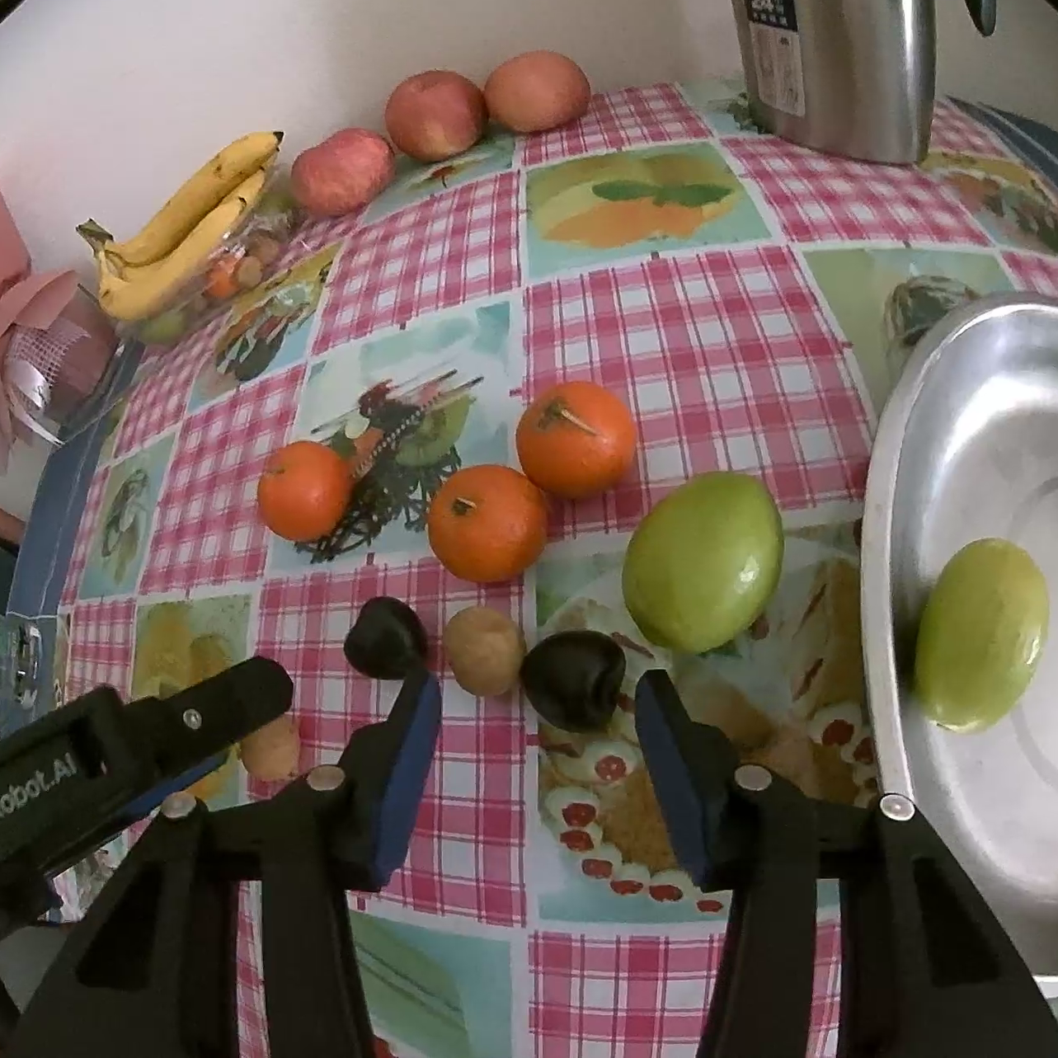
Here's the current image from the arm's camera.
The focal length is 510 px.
If the brown kiwi tows the green mango behind it, which way is the pair heading in the image, left or right?
A. right
B. left
-> B
Would a gripper entering from the left border of the photo reach the green mango sooner than one entering from the right border?
A. no
B. yes
-> A
